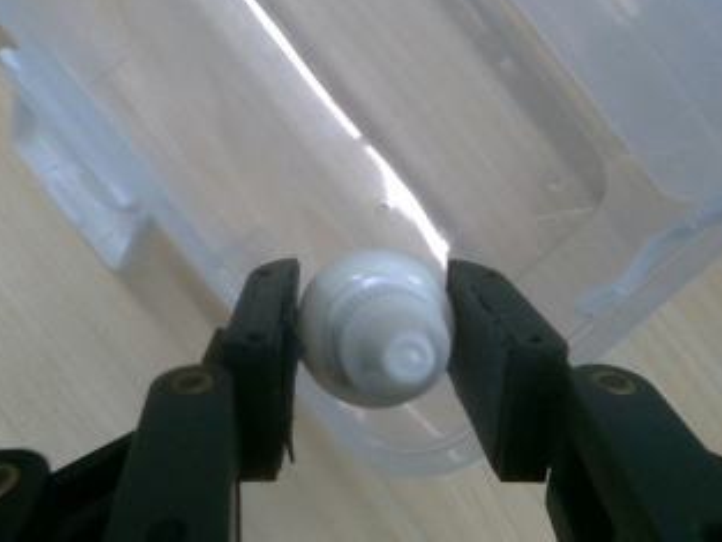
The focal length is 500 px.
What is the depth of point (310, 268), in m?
0.257
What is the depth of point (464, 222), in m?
0.262
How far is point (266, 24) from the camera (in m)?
0.257
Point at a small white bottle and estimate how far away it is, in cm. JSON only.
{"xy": [374, 310], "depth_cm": 8.1}
